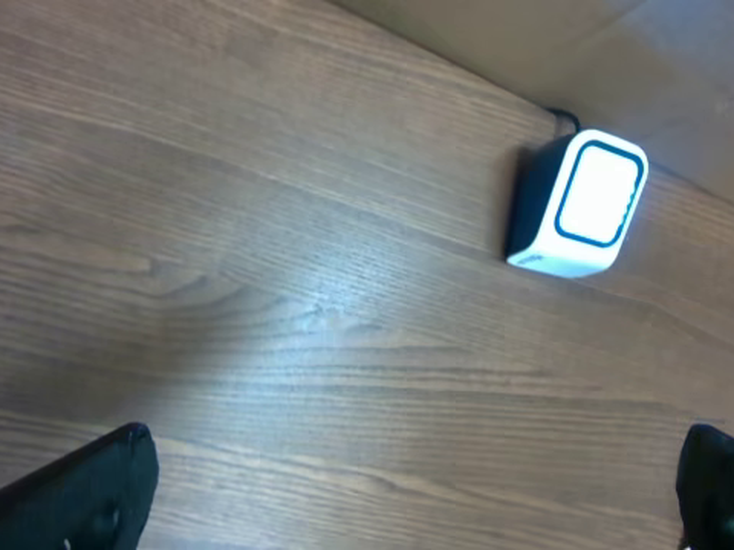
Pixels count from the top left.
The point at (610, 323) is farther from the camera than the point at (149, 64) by 11.8 cm.
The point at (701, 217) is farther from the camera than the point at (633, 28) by 19.5 cm.
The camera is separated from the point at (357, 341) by 42.6 cm.
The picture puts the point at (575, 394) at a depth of 49.0 cm.
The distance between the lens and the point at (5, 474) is 35.2 cm.
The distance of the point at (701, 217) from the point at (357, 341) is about 44.3 cm.
